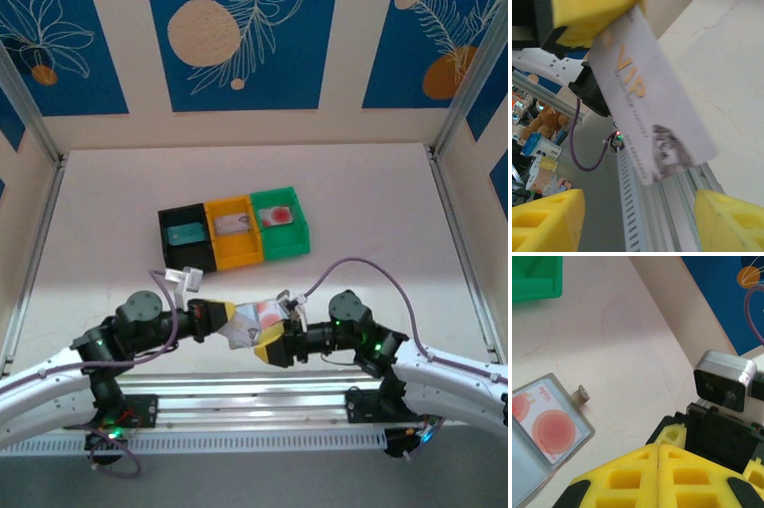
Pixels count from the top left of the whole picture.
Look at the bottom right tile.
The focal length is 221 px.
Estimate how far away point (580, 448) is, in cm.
28.5
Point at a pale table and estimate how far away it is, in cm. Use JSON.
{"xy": [616, 324], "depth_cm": 47.9}
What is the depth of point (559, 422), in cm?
27.1
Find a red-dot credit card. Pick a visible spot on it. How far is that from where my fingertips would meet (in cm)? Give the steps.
Where the fingertips would meet: at (659, 455), depth ≈ 9.4 cm
Red-dot credit card: at (543, 424), depth ≈ 25.4 cm
Ahead = object depth - fingertip depth = 25.4 - 9.4 = 16.0 cm
Right of the fingertips ≈ -13.1 cm
Down from the fingertips ≈ 2.4 cm
Straight-line distance = √(ahead² + right² + down²) = √(16.0² + (-13.1)² + 2.4²) = 20.8 cm
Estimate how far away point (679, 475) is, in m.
0.071
